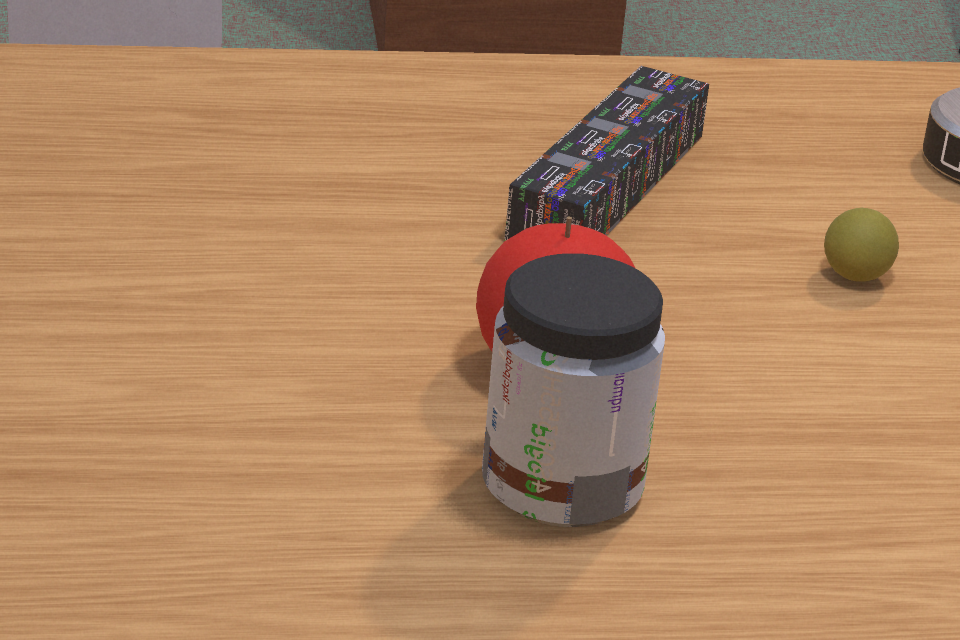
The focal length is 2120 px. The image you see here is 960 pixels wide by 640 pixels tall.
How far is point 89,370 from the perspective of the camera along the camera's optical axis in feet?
3.346

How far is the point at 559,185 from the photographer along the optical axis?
3.742 feet

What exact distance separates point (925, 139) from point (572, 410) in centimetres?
46.6

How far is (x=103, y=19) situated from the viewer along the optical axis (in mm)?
2336

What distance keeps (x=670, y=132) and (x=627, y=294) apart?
33.0cm

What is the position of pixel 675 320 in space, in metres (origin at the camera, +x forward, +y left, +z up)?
(1.100, -0.102, 0.000)

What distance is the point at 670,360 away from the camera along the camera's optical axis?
1066 millimetres

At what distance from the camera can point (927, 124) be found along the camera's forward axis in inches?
50.36

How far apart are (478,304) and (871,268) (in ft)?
0.771

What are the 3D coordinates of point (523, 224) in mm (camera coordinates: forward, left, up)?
(1146, -24, 52)

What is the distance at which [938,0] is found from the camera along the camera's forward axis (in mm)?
3583

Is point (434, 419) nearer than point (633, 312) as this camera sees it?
No

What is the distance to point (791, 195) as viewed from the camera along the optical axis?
1231 millimetres

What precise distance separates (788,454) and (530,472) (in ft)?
0.482

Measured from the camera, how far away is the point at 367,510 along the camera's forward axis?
37.01 inches

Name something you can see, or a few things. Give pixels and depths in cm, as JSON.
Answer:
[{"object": "box", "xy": [611, 154], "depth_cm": 117.7}]

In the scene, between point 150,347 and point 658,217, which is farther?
point 658,217

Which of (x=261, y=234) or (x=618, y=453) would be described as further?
(x=261, y=234)
